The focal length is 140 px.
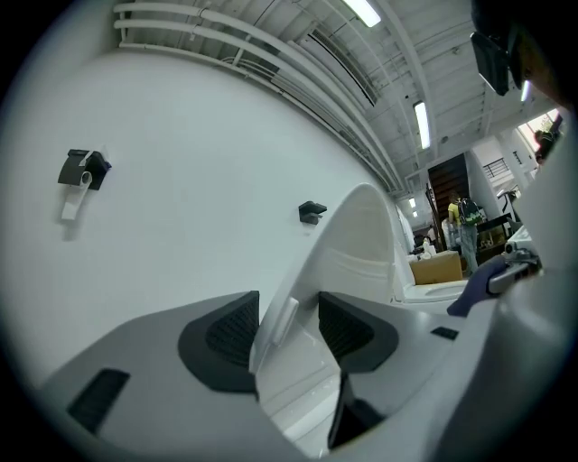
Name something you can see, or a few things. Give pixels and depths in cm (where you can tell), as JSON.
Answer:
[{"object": "black bracket", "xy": [83, 170]}, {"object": "white wall", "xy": [199, 135], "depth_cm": 53.9}]

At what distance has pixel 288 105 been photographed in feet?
4.158

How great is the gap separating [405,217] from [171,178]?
681.4cm

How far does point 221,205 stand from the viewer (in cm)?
53.3

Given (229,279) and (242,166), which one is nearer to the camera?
(229,279)

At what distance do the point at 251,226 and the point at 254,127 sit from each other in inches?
28.28

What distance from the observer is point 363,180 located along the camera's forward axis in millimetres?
2008

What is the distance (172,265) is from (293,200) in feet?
2.198

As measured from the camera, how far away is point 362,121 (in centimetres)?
146.0

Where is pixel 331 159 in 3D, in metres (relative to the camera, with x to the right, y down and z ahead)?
(0.502, -0.773, 1.411)

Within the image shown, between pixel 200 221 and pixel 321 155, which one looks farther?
pixel 321 155

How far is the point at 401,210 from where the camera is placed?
4.367m

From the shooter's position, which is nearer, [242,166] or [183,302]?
[183,302]

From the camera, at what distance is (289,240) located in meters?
0.699

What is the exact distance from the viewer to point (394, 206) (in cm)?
362.7

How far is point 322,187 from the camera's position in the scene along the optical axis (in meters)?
1.077

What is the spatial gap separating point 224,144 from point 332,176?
1.021m

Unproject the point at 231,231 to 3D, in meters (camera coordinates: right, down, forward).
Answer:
(-0.225, 0.016, 0.528)
